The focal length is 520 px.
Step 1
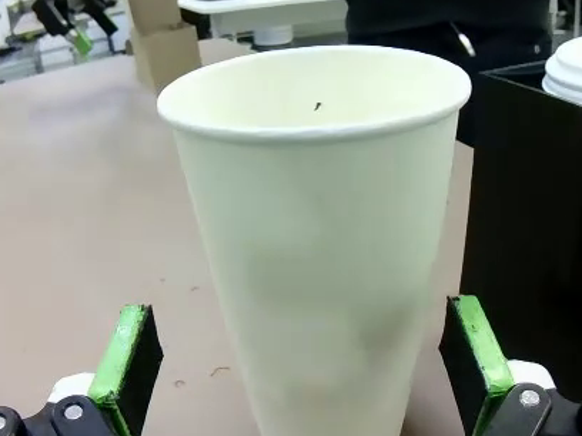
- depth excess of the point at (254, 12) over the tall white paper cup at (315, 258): 65.3 inches
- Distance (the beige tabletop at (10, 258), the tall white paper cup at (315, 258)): 13.5 inches
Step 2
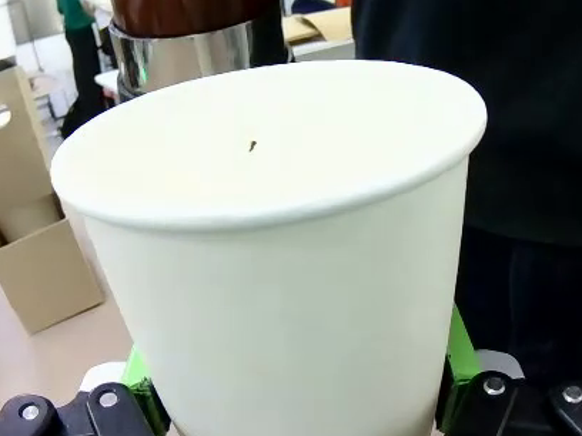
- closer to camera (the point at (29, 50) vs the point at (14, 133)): the point at (14, 133)
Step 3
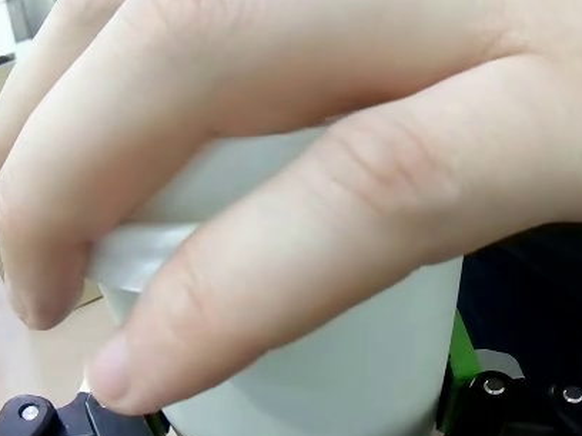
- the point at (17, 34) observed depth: 205.8 inches
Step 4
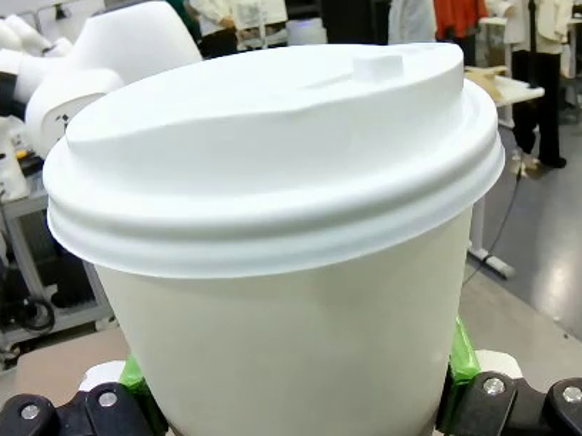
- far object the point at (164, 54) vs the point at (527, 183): the point at (527, 183)
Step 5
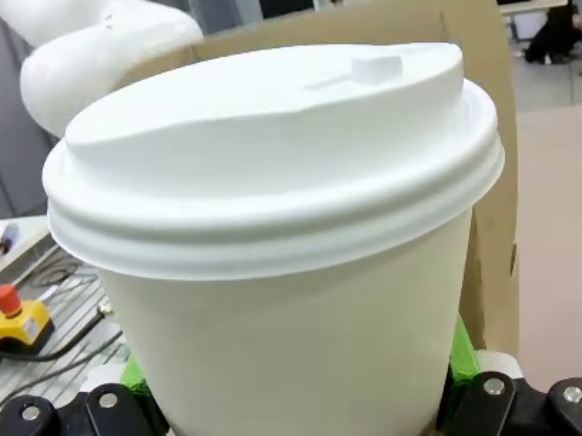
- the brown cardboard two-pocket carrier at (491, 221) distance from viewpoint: 6.1 inches
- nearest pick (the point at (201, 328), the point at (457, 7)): the point at (201, 328)
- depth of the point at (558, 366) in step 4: 66.3 inches
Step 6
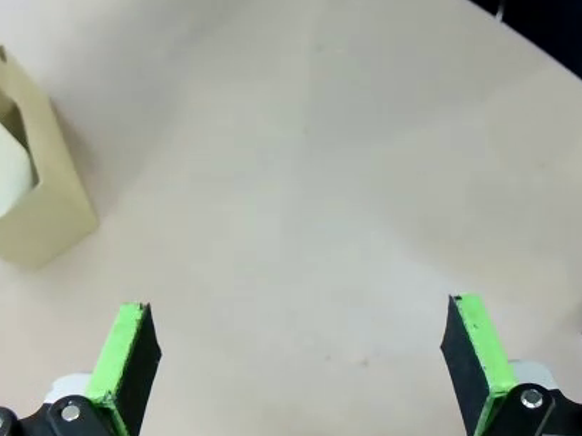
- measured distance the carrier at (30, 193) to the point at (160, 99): 6.5 inches
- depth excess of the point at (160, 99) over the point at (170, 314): 2.9 inches
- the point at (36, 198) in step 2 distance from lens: 19.3 inches
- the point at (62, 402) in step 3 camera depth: 13.5 inches
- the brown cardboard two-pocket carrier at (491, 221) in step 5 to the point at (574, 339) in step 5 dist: 7.5 inches
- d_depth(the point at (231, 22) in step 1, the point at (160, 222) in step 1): 54.5 inches
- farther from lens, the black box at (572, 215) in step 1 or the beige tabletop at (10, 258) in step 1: the beige tabletop
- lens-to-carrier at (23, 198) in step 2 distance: 19.0 inches
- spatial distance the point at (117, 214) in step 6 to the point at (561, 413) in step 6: 15.9 inches
